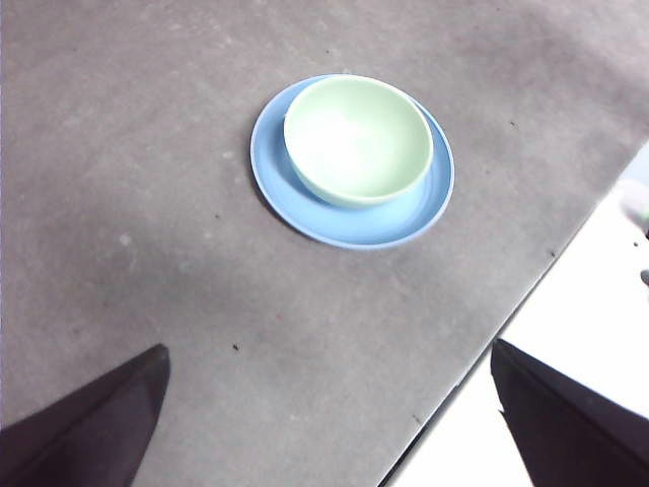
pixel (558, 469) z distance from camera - 3.6 inches.
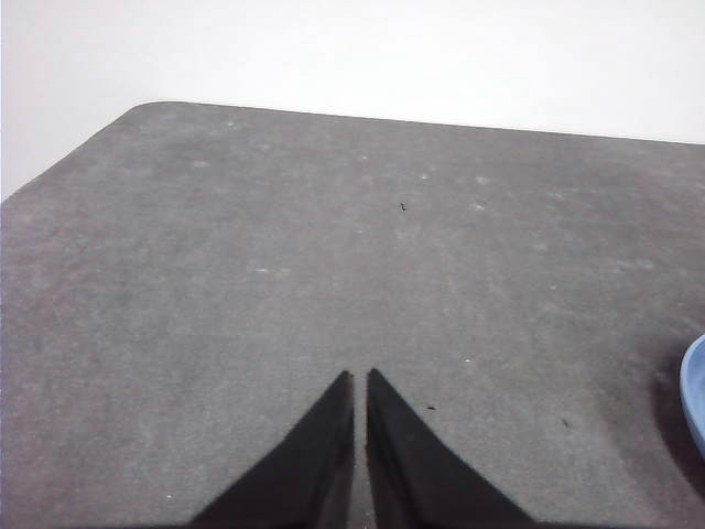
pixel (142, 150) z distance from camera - 21.4 inches.
